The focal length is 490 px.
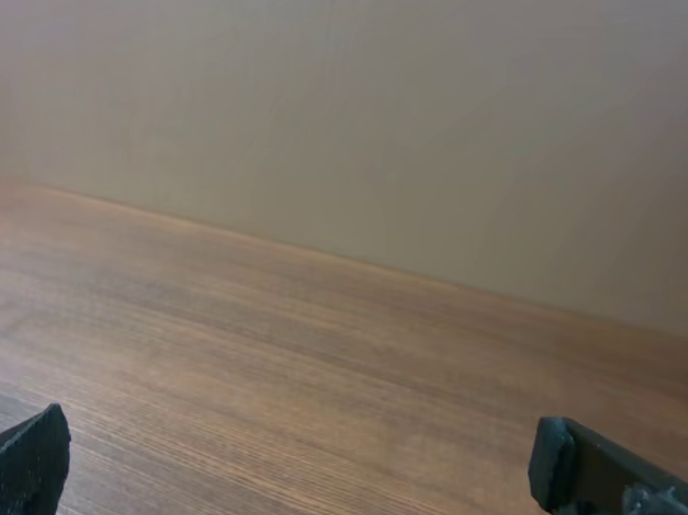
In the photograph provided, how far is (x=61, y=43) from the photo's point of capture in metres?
0.647

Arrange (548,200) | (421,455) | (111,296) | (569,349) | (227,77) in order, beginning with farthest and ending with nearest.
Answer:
(227,77) > (548,200) > (569,349) > (111,296) > (421,455)

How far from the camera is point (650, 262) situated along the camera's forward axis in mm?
570

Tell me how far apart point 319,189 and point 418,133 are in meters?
0.141

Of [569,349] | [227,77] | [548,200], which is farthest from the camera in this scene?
[227,77]

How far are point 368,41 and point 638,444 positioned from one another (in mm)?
469

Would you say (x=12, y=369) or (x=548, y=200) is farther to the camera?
(x=548, y=200)

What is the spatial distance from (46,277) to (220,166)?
10.27 inches

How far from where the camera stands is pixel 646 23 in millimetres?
491

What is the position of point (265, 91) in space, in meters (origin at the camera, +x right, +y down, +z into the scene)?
(-0.098, -0.207, 0.604)

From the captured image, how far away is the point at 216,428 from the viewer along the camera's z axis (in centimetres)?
34.6

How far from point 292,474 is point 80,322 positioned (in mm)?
253

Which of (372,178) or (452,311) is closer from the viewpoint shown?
(452,311)

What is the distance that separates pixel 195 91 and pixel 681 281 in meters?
0.620

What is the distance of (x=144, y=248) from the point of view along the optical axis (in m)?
0.593

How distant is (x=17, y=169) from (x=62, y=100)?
0.160 metres

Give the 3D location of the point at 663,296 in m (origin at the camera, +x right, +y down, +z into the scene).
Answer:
(0.361, 0.045, 0.580)

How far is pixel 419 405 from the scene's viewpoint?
405mm

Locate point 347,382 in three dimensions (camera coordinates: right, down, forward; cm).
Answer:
(0.2, 10.6, 41.7)

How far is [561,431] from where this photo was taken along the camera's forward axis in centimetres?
9.1

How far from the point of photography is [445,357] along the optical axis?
47.6 cm

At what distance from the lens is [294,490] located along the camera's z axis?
31.0 centimetres

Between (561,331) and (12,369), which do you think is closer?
(12,369)
